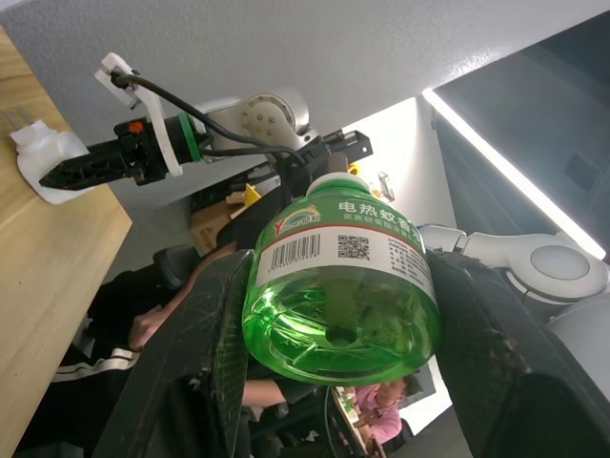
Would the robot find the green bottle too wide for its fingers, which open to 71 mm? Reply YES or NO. NO.
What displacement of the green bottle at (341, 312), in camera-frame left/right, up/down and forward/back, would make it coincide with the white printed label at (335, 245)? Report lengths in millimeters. 1 to the left; 13 up; 2 back
